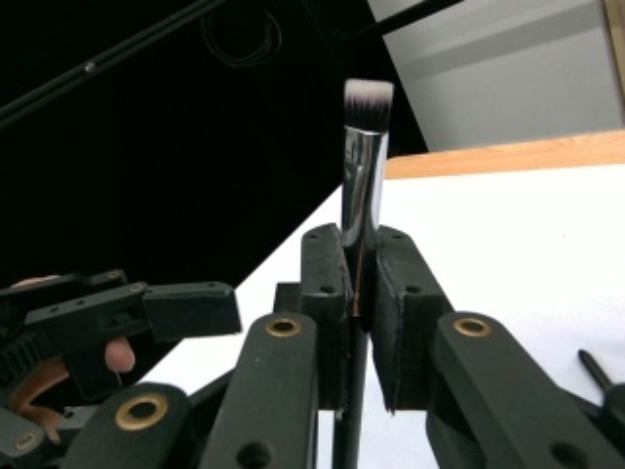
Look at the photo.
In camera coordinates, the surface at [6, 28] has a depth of 103.7cm.
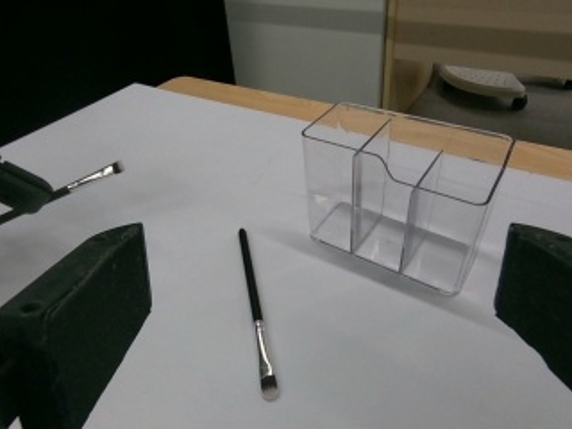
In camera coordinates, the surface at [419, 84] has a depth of 183.3cm.
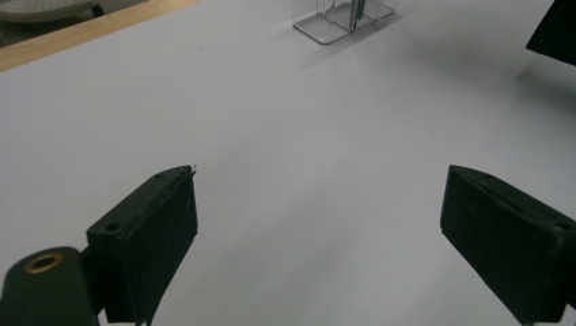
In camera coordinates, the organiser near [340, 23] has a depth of 31.5cm.
